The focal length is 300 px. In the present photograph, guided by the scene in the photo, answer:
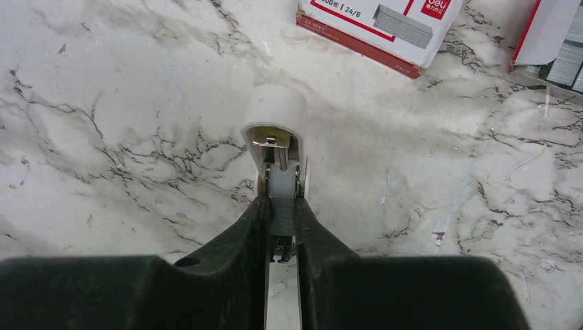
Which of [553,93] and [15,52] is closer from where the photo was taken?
[553,93]

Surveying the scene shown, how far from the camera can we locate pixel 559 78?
14.2cm

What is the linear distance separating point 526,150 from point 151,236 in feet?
0.724

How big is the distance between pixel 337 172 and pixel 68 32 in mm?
171

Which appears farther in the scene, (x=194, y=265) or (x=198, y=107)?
(x=198, y=107)

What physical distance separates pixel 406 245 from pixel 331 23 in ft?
0.416

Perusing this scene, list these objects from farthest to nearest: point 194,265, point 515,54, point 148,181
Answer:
point 148,181 → point 515,54 → point 194,265

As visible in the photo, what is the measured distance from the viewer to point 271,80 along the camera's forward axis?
0.162 m

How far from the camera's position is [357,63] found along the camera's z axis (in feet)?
0.511

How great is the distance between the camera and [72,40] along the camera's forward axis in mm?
168

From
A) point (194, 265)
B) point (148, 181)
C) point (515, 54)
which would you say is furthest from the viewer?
point (148, 181)

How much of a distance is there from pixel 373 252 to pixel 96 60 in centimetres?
19.4

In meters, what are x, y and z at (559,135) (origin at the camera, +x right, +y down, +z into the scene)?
(0.138, -0.016, 0.153)

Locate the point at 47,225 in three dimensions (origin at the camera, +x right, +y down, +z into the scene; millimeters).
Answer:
(-160, 38, 192)

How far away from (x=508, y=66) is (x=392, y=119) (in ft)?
0.203

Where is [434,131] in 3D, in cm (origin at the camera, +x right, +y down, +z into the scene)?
(7.5, -1.9, 15.8)

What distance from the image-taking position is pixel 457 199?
0.164 meters

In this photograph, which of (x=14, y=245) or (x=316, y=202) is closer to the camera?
(x=316, y=202)

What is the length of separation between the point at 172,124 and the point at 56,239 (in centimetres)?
11.5

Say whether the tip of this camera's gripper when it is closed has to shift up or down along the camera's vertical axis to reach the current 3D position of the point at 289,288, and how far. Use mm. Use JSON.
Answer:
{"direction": "down", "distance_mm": 56}

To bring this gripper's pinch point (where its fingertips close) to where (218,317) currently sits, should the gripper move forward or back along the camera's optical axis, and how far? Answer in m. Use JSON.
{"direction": "back", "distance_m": 0.092}

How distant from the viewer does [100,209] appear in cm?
18.6

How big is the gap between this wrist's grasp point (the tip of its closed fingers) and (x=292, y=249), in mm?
31

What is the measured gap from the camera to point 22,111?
17.9cm

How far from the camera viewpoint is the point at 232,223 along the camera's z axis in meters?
0.179

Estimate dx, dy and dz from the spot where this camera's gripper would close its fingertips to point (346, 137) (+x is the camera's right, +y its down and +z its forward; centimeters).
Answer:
(3.4, -3.5, 1.4)

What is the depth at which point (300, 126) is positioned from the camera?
0.324ft
